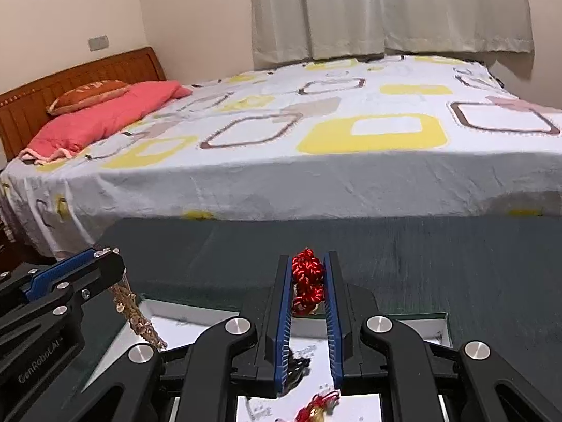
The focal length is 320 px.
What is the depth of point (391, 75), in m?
1.14
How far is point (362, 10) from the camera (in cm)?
153.3
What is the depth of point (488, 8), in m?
1.34
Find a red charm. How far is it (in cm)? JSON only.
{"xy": [308, 272], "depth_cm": 11.9}
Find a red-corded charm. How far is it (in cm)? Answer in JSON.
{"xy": [311, 417], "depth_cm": 19.7}
